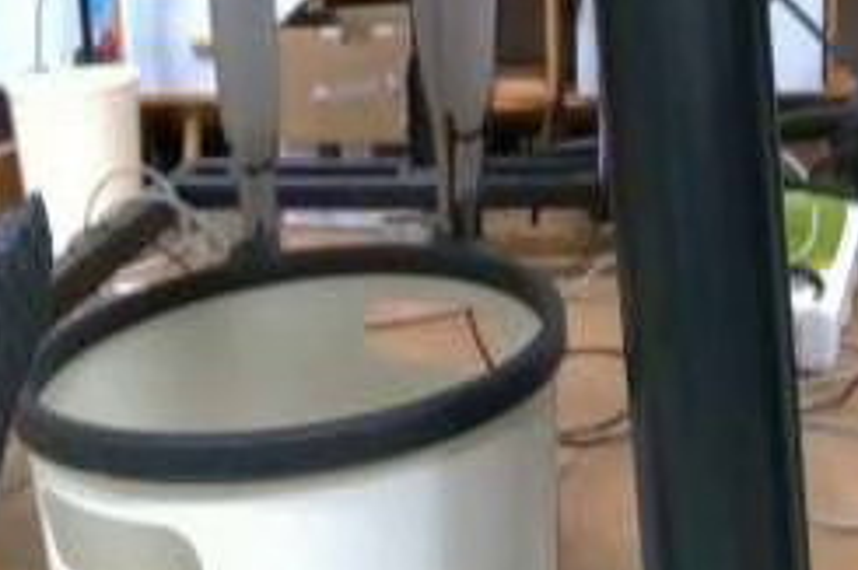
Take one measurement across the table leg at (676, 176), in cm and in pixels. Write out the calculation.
Physical span ≈ 4.4 cm
Endpoints: (613, 182), (773, 167)
Apparent span = √((773 − 613)² + (182 − 167)²) = 161 px
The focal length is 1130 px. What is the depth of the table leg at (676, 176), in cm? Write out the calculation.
Distance from the camera = focal length × physical span / apparent span = 1130 × 4.4 / 161 = 30.9 cm
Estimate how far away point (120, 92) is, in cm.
212.5
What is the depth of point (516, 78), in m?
2.364
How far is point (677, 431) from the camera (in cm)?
31.3
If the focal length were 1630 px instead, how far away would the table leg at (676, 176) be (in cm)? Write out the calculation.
Distance from the camera = focal length × physical span / apparent span = 1630 × 4.4 / 161 = 44.5 cm
